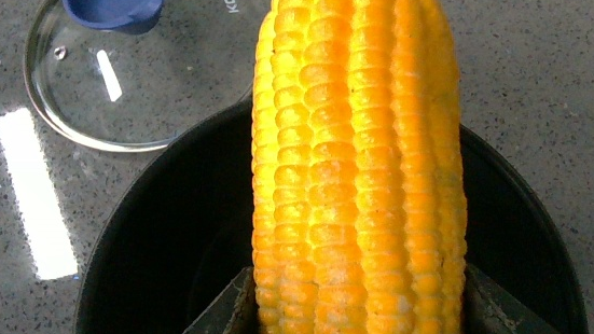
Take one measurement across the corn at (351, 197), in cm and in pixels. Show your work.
Actual size ~ 4.5 cm
Edges: (254, 198), (465, 196)
Apparent size = sqrt((465 - 254)**2 + (198 - 196)**2) = 211 px
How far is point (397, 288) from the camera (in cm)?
7.9
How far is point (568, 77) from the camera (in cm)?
27.3
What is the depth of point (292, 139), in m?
0.088
